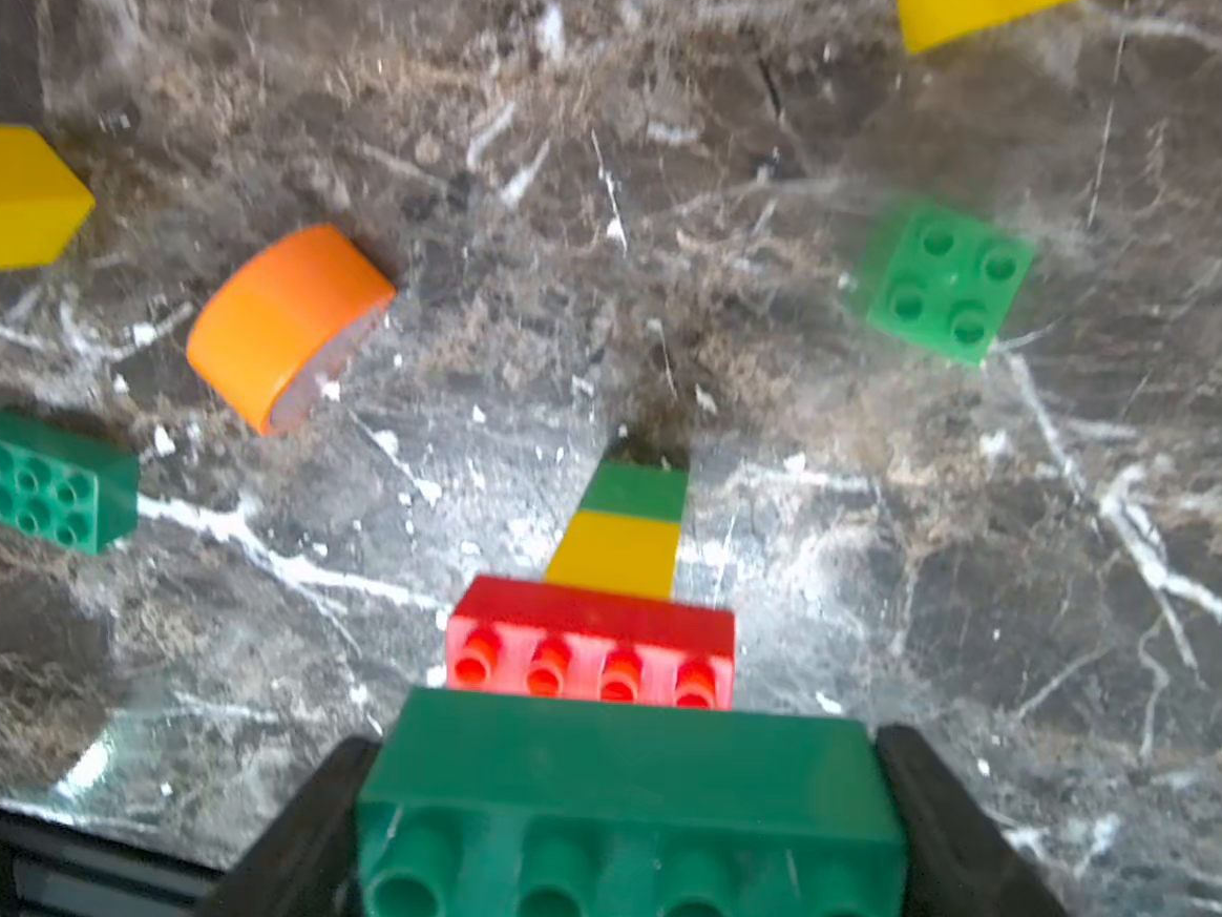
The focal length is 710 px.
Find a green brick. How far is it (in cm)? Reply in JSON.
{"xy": [627, 854], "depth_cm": 7.9}
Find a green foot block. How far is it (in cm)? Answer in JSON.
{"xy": [942, 268], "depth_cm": 17.9}
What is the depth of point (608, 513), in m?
0.209
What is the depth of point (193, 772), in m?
0.307
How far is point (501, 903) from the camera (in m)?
0.080
